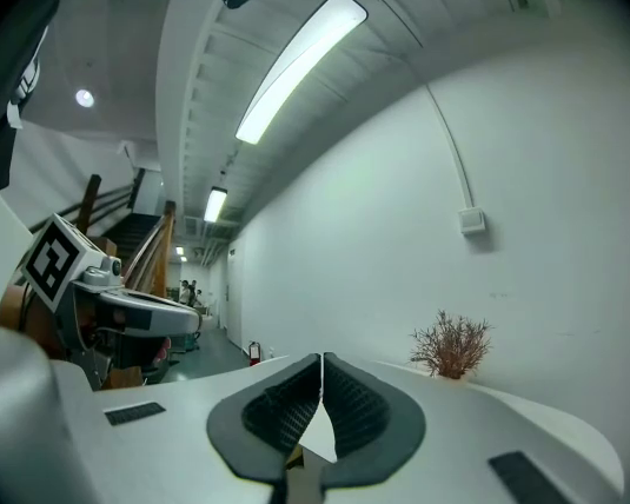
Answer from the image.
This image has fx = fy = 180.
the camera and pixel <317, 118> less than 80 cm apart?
no
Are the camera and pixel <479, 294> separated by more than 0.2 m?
yes
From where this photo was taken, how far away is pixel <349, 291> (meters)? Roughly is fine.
1.00 m
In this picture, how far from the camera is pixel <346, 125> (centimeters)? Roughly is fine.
122 cm
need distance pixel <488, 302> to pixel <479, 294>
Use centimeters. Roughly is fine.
4 cm
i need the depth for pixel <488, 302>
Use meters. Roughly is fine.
0.45 m
